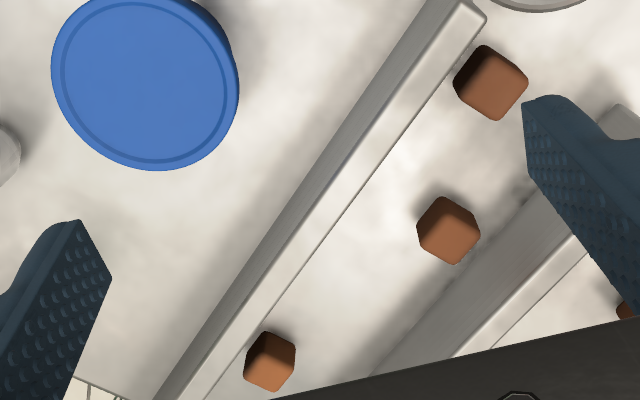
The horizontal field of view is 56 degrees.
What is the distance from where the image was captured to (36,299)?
0.125 meters

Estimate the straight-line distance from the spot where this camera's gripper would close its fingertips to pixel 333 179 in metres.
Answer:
0.172

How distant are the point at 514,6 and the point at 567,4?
0.026 m

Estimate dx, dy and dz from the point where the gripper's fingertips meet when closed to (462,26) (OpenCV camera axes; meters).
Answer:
(0.071, -0.080, 0.131)

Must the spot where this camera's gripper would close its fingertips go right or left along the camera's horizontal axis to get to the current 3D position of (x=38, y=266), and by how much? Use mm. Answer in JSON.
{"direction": "left", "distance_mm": 59}

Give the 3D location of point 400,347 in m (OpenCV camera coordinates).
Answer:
(0.059, 0.108, 0.445)

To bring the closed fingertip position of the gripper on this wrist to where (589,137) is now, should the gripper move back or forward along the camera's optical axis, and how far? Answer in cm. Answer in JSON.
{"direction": "back", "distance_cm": 3.2}

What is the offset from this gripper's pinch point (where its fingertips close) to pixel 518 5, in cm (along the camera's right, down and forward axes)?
(10.4, -9.7, 15.4)

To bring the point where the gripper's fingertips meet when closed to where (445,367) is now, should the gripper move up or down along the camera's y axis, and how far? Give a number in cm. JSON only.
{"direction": "down", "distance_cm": 1.9}

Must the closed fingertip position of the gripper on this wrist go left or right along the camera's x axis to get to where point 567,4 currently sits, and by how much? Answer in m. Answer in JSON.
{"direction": "right", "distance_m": 0.128}

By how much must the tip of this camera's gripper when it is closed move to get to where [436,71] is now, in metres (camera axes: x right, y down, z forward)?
(0.060, -0.061, 0.141)

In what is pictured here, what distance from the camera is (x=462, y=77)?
13.36 inches

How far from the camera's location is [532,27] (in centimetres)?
34.2

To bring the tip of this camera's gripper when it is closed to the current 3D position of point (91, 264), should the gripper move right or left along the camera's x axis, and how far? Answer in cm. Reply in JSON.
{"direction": "left", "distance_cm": 5.3}

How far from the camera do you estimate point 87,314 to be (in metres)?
0.144

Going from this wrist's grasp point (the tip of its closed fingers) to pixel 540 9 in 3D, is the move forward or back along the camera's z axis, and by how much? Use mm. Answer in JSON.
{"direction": "forward", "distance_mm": 154}

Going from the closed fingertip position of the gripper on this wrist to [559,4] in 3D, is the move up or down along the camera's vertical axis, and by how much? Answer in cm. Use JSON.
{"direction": "up", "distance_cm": 9.7}

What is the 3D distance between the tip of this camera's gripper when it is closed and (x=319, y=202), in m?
0.178
